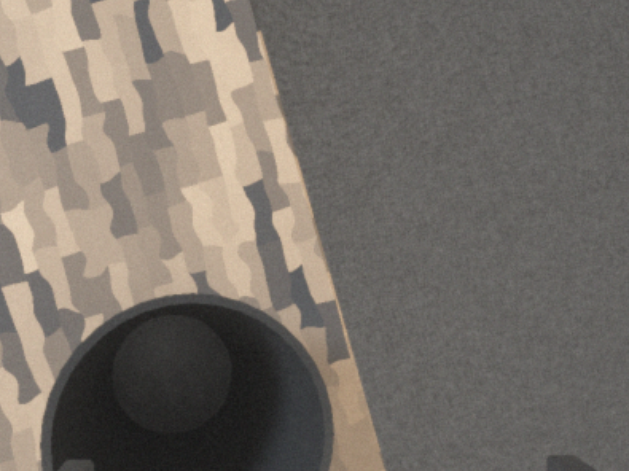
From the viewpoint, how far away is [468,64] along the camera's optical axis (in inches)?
53.71

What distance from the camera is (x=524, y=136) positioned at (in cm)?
139.3

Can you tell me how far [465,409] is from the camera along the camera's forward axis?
4.395ft

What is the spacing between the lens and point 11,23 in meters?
0.284

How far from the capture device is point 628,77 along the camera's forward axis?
1.460m

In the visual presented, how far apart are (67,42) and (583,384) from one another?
1367mm

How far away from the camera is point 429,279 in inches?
52.25

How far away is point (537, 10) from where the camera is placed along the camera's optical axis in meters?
1.408

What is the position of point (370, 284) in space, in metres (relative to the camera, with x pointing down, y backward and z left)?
(0.098, -1.294, -0.107)

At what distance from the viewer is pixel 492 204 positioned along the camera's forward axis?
1369mm

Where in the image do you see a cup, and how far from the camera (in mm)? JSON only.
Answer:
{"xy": [191, 436], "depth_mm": 288}

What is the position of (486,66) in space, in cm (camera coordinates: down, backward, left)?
(-34.1, -137.4, -34.2)
